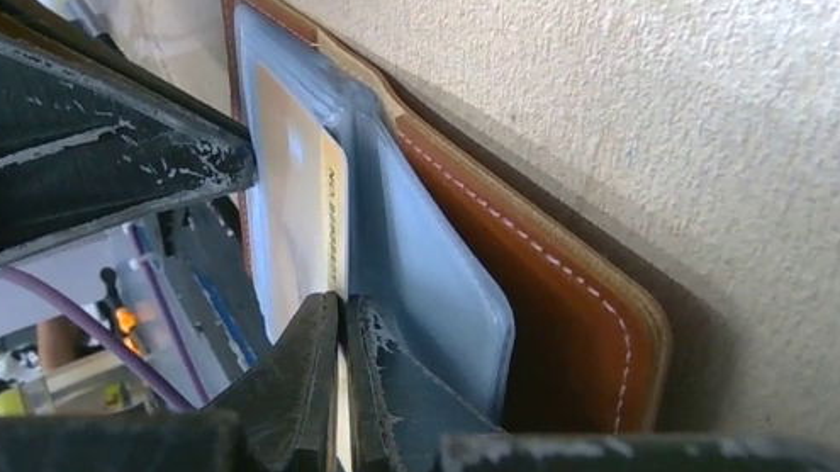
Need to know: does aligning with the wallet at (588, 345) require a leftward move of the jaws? No
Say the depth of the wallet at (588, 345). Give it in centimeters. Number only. 9.9
